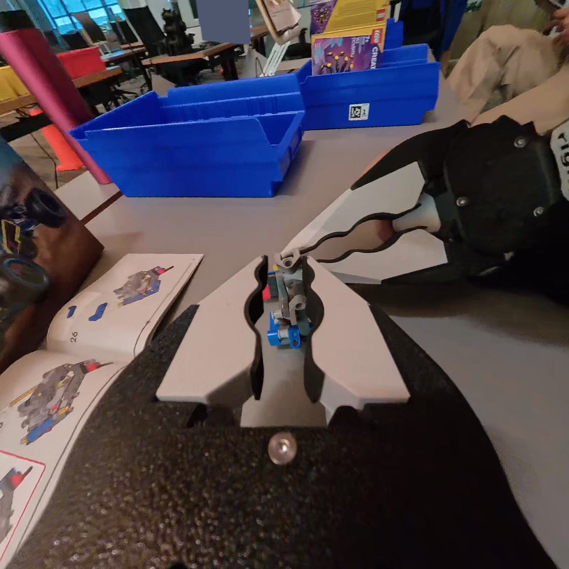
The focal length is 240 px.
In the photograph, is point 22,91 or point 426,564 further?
point 22,91

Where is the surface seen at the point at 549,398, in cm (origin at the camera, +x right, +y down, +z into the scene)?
(16.4, 7.0, 14.7)

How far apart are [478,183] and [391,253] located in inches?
2.36

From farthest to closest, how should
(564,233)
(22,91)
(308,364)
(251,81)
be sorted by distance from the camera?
(22,91) → (251,81) → (564,233) → (308,364)

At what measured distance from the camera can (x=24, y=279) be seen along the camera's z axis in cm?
21.4

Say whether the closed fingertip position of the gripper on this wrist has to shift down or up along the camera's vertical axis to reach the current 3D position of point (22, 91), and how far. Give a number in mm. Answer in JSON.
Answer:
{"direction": "up", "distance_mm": 959}

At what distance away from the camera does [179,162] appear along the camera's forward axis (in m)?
0.326

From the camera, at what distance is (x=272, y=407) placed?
16.4 centimetres

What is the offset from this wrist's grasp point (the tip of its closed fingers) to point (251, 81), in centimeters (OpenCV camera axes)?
(-5.5, -32.7, 24.8)

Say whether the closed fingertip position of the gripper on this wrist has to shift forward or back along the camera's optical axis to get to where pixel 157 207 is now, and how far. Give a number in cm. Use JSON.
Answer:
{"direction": "forward", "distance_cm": 21.6}

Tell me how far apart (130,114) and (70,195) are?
0.186 meters

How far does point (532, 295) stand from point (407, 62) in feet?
2.233

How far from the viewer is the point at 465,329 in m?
0.183

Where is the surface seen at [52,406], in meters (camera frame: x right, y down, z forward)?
(-0.162, 0.085, 0.166)

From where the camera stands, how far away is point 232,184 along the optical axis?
339 mm

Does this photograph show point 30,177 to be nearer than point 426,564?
No

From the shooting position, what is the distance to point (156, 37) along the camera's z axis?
2.671 meters

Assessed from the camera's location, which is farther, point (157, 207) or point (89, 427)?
point (157, 207)

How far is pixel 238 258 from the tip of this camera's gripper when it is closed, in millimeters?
128

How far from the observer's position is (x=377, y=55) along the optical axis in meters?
0.476

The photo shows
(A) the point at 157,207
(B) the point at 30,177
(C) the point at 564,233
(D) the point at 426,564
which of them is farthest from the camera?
(A) the point at 157,207

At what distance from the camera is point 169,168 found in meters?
0.339

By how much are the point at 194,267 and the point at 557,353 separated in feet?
1.019

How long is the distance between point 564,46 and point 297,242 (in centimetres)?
138.9

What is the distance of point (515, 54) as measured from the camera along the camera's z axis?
871 mm

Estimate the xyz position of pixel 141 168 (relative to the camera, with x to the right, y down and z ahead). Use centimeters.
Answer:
(-20.8, -16.9, 34.8)

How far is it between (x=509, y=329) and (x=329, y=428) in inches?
7.84
